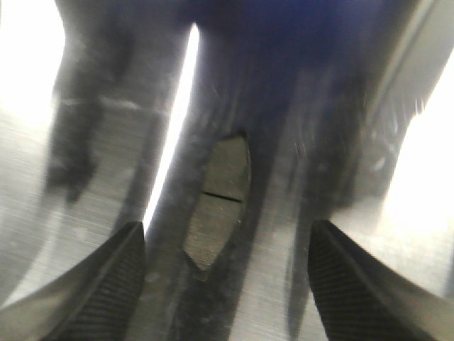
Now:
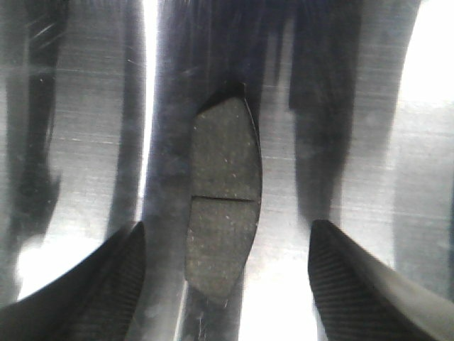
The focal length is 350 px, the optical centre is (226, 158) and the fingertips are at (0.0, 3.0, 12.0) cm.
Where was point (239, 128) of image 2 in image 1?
[240, 154]
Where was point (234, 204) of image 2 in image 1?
[227, 200]
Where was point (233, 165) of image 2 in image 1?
[232, 175]
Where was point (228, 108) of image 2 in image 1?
[236, 142]
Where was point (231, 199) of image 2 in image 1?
[226, 197]
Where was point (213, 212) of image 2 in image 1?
[212, 203]
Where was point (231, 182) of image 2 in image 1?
[229, 186]
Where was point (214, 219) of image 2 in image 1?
[212, 208]
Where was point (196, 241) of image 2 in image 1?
[197, 222]
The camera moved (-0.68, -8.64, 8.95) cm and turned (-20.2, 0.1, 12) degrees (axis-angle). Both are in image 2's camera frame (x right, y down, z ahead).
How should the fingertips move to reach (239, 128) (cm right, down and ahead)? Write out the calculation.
In image 1: (240, 154)
Lens distortion: small
Without the rotation = (240, 154) rotated by (20.2, -0.1, -12) degrees = (226, 23)
Parallax in y = 23 − 128 = -105 px
Pixels from centre = 23 − 158 = -135 px
Depth = (focal length × move down − pixels from centre × move ahead) ÷ parallax = (350 × (-8.64) − (-135) × 8.95) ÷ (-105) = (-3024 − (-1208.25)) ÷ (-105) = -1815.75 ÷ (-105) = 17.3 cm
Right of the camera = (x − centre x) × depth ÷ focal length = (239 − 226) × 17.3 ÷ 350 = 0.6 cm
Down from the camera = (y − centre y) × depth ÷ focal length = (128 − 158) × 17.3 ÷ 350 = -1.5 cm
From the fingertips = (right, down, depth) − fingertips = (0.6, -1.5, 17.3) − (0.0, 3.0, 12.0) = (0.6, -4.5, 5.3) cm
If I closed now, would that point be between the fingertips? no
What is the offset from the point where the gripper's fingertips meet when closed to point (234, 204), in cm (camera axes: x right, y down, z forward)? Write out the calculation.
In image 1: (227, 200)
Lens distortion: small
Without the rotation = (227, 200) rotated by (20.2, -0.1, -12) degrees = (222, 75)
Parallax in y = 75 − 204 = -129 px
Pixels from centre = 75 − 158 = -83 px
Depth = (focal length × move down − pixels from centre × move ahead) ÷ parallax = (350 × (-8.64) − (-83) × 8.95) ÷ (-129) = (-3024 − (-742.85)) ÷ (-129) = -2281.15 ÷ (-129) = 17.7 cm
Right of the camera = (x − centre x) × depth ÷ focal length = (234 − 226) × 17.7 ÷ 350 = 0.4 cm
Down from the camera = (y − centre y) × depth ÷ focal length = (204 − 158) × 17.7 ÷ 350 = 2.3 cm
From the fingertips = (right, down, depth) − fingertips = (0.4, 2.3, 17.7) − (0.0, 3.0, 12.0) = (0.4, -0.7, 5.7) cm
If I closed now, would that point be between the fingertips? no
